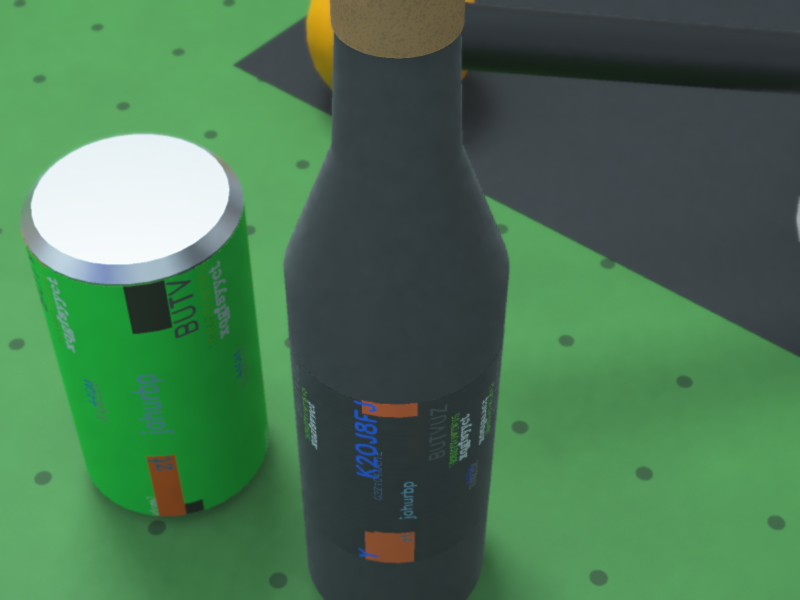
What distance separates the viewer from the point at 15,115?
0.614 metres

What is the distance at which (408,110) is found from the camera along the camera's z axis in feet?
0.969

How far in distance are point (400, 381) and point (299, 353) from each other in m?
0.032

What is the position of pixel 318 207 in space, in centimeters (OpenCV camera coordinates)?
(-2.0, -2.3, 32.6)

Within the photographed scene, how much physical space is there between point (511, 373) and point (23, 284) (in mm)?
202

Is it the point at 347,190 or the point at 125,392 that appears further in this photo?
the point at 125,392

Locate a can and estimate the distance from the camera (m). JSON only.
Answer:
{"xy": [152, 319], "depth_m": 0.383}

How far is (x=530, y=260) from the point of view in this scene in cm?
54.8

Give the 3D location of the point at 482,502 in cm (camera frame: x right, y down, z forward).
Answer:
(2.5, 6.2, 40.5)

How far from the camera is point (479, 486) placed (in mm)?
394

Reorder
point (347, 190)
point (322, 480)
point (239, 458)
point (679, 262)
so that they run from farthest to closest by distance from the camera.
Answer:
1. point (679, 262)
2. point (239, 458)
3. point (322, 480)
4. point (347, 190)

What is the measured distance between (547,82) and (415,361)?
0.329 metres

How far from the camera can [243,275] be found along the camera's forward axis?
404 millimetres

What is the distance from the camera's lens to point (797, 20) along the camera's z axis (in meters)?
0.670

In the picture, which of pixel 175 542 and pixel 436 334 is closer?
pixel 436 334

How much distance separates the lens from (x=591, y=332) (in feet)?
1.707

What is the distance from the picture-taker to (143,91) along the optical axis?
62.7 cm

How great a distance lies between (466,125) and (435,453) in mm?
276
